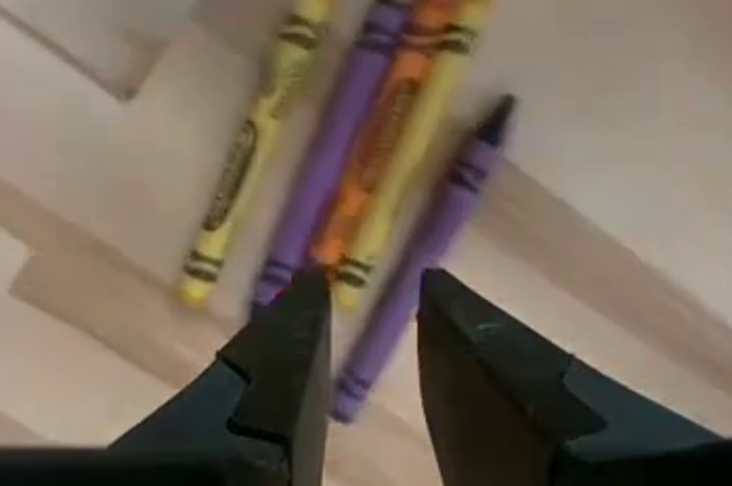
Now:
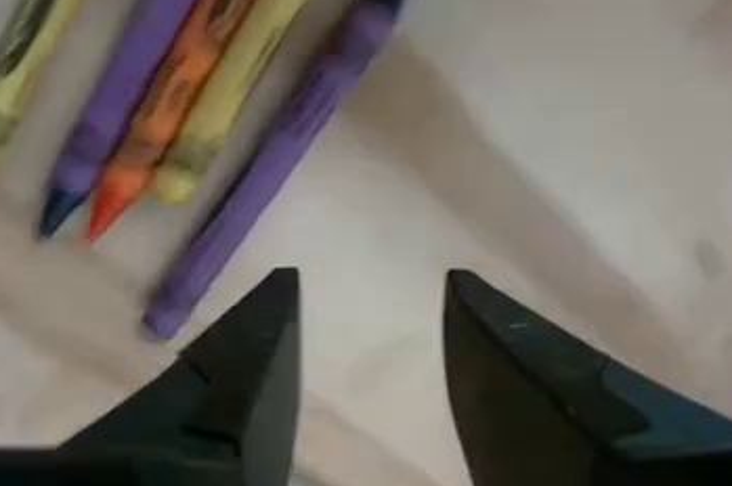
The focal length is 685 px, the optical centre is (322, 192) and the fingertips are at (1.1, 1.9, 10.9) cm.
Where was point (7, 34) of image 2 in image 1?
[214, 201]
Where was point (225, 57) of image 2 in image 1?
[373, 193]
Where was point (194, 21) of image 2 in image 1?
[347, 170]
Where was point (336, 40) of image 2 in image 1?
[455, 170]
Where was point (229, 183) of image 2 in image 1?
[385, 290]
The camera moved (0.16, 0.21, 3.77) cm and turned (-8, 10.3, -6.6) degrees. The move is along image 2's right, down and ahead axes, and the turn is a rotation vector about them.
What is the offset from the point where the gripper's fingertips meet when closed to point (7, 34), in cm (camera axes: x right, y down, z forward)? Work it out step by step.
In image 1: (214, 201)
Lens distortion: small
Without the rotation = (214, 201) rotated by (8, -10.3, 6.6) degrees = (86, 82)
Shift in x = 86 - 7 = 79 px
Pixels from centre = 86 - 322 = -236 px
Depth = (focal length · move right - pixels from centre · move ahead) / shift = (685 · 0.16 - (-236) · 3.77) / 79 = (109.6 - (-889.72)) / 79 = 999.32 / 79 = 12.6 cm
Right of the camera = (x - centre x) · depth / focal length = (7 - 322) · 12.6 / 685 = -5.8 cm
Down from the camera = (y - centre y) · depth / focal length = (34 - 192) · 12.6 / 685 = -2.9 cm
Offset = (right, down, depth) - fingertips = (-5.8, -2.9, 12.6) - (1.1, 1.9, 10.9) = (-6.9, -4.8, 1.7) cm
If I closed now, would that point be between the fingertips? no
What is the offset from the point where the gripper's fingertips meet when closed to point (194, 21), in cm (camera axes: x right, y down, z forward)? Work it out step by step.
In image 1: (347, 170)
Lens distortion: small
Without the rotation = (347, 170) rotated by (8, -10.3, 6.6) degrees = (231, 68)
Shift in y = 68 - 21 = 47 px
Pixels from centre = 68 - 192 = -124 px
Depth = (focal length · move down - pixels from centre · move ahead) / shift = (685 · 0.21 - (-124) · 3.77) / 47 = (143.85 - (-467.48)) / 47 = 611.33 / 47 = 13.0 cm
Right of the camera = (x - centre x) · depth / focal length = (194 - 322) · 13.0 / 685 = -2.4 cm
Down from the camera = (y - centre y) · depth / focal length = (21 - 192) · 13.0 / 685 = -3.2 cm
Offset = (right, down, depth) - fingertips = (-2.4, -3.2, 13.0) - (1.1, 1.9, 10.9) = (-3.5, -5.1, 2.1) cm
If I closed now, would that point be between the fingertips? no
